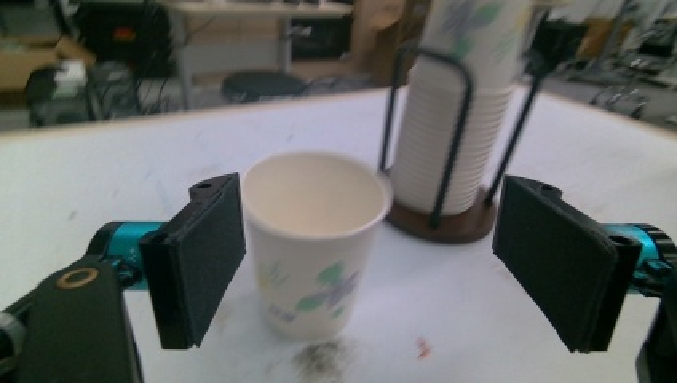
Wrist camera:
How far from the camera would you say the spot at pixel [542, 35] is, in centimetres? 361.0 centimetres
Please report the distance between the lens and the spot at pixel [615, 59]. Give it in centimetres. 397.8 centimetres
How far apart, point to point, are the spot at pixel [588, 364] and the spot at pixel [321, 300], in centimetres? 15.2 centimetres
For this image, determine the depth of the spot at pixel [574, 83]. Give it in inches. 137.7 inches
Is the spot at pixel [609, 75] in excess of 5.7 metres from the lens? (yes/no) No
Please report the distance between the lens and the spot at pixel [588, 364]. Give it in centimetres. 18.7 centimetres
